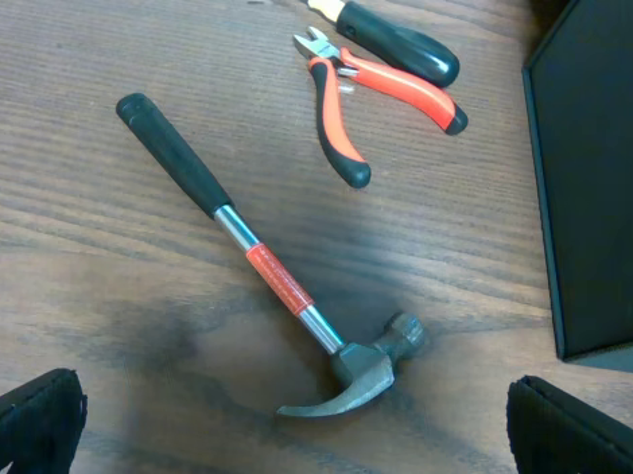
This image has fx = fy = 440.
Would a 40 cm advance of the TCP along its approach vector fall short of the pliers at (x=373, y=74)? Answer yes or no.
no
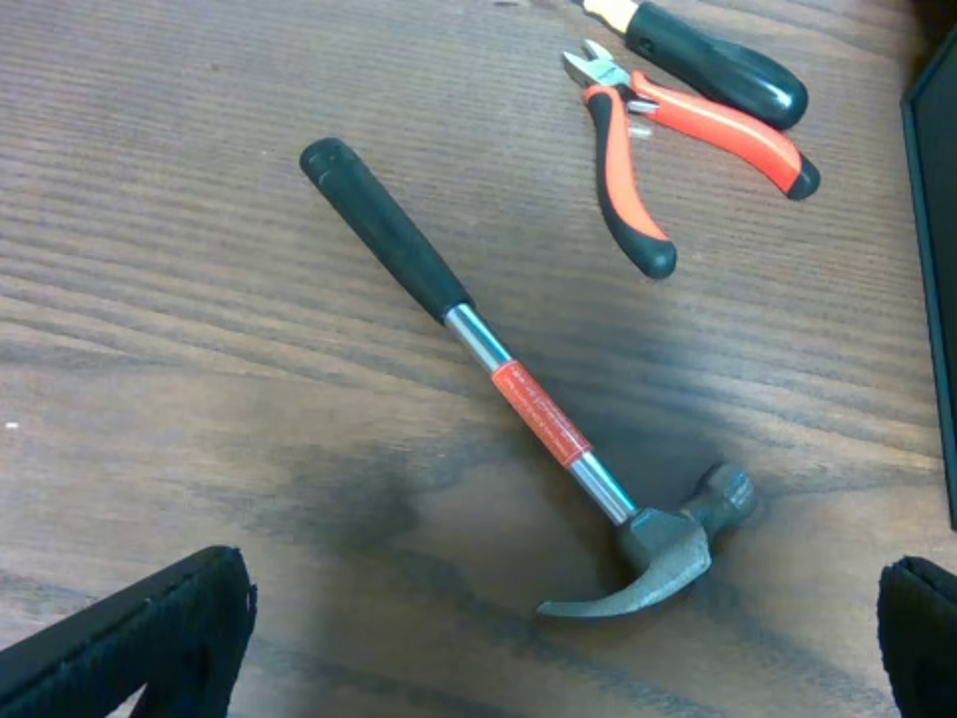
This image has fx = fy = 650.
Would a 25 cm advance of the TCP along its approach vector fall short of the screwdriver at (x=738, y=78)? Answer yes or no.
no
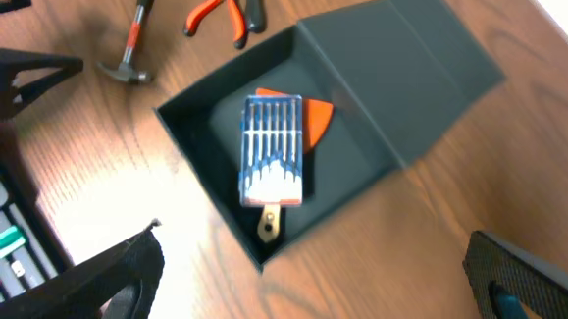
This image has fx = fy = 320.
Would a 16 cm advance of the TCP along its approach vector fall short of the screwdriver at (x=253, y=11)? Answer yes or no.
yes
